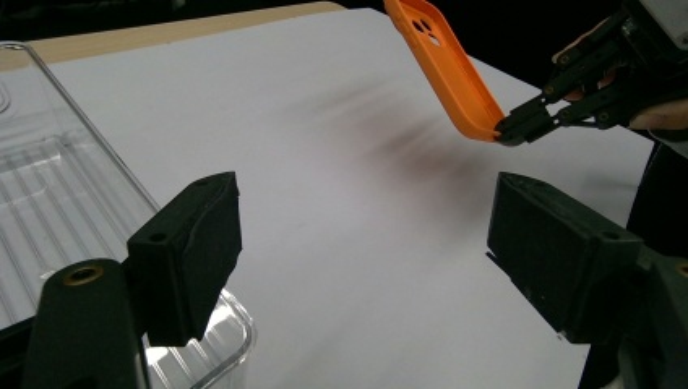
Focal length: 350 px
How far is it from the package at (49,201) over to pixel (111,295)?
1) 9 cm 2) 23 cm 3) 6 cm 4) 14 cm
2)
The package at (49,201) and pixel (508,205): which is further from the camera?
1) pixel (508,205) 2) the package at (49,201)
2)
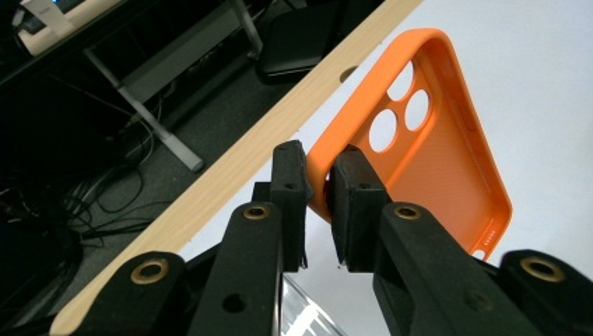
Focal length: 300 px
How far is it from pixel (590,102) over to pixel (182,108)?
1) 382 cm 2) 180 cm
2)
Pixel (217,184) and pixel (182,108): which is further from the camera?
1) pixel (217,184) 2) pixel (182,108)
2)
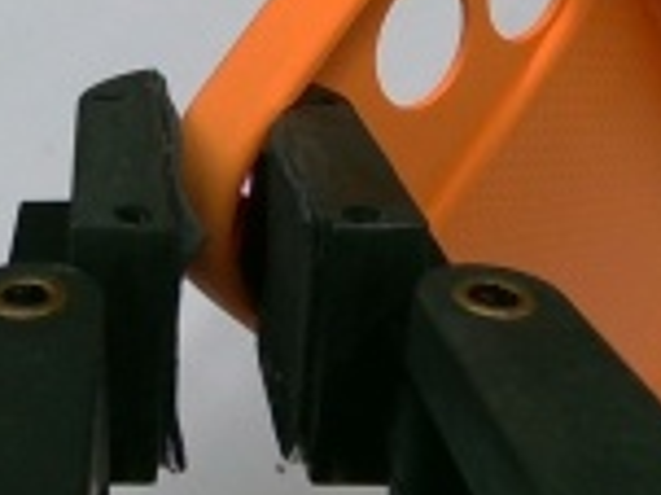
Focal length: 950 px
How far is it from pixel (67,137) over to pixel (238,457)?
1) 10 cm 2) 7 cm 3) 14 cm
3)
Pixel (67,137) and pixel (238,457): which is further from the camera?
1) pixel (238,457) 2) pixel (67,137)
2)
